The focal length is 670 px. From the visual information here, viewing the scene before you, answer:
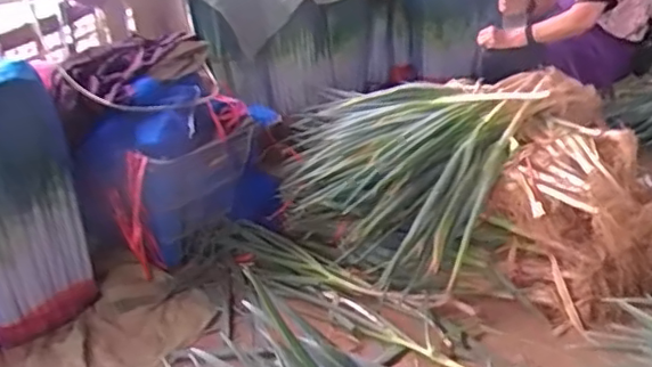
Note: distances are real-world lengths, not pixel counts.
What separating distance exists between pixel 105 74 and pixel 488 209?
96.0cm

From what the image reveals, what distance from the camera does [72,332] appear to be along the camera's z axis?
52.87 inches

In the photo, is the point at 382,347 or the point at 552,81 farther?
the point at 552,81

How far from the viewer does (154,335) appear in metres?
1.41

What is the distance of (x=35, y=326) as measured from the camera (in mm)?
1316

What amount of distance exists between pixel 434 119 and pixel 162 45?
0.71 m

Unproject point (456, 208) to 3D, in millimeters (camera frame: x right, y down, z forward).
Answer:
(321, 60, 1641)

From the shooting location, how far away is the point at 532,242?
1653 millimetres

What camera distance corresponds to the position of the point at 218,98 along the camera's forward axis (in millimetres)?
1602

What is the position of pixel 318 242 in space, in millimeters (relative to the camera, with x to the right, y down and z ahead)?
(-19, 154, 1753)

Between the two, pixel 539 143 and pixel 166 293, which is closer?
pixel 166 293

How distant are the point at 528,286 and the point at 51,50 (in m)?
1.25

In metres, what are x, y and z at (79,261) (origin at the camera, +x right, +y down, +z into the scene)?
(-0.508, 0.161, 1.371)

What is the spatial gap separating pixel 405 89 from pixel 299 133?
329mm

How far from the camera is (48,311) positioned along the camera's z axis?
132.9cm

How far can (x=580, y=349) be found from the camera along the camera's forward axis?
1456 millimetres

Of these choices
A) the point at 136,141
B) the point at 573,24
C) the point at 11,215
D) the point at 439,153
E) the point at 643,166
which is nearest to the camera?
the point at 11,215

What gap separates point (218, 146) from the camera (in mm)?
1604

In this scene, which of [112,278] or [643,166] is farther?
[643,166]

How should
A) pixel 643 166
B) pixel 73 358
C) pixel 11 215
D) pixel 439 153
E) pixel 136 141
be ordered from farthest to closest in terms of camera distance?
1. pixel 643 166
2. pixel 439 153
3. pixel 136 141
4. pixel 73 358
5. pixel 11 215

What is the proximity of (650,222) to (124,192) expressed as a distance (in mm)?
1194

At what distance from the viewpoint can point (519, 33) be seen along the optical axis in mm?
2054

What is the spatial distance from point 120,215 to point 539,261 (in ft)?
3.31
